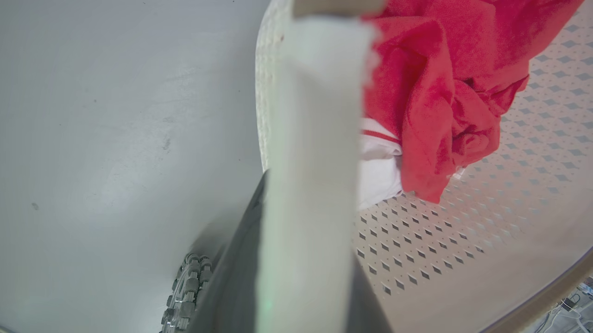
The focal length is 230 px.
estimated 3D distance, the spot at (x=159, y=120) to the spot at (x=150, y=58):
8.8 cm
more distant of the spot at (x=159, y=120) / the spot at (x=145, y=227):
the spot at (x=145, y=227)
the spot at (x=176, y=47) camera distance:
31.8 cm
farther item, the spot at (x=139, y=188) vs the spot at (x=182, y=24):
the spot at (x=139, y=188)
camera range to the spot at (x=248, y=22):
32.6 cm
